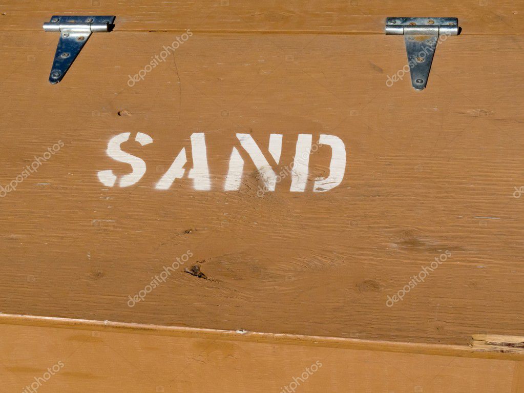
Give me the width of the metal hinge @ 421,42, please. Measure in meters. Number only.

0.11

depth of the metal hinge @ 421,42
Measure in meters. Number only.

1.24

